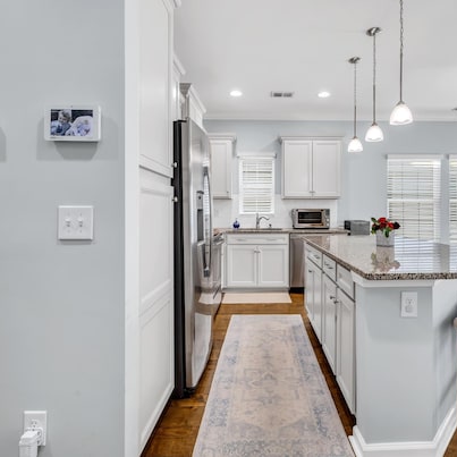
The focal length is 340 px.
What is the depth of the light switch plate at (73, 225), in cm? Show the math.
Endpoints: (57, 222), (93, 222)
Real size ~ 14.2 cm
Size in pixels = 93 - 57 = 36 px
Depth = focal length * real size / size in pixels = 340 * 14.2 / 36 = 134.1 cm
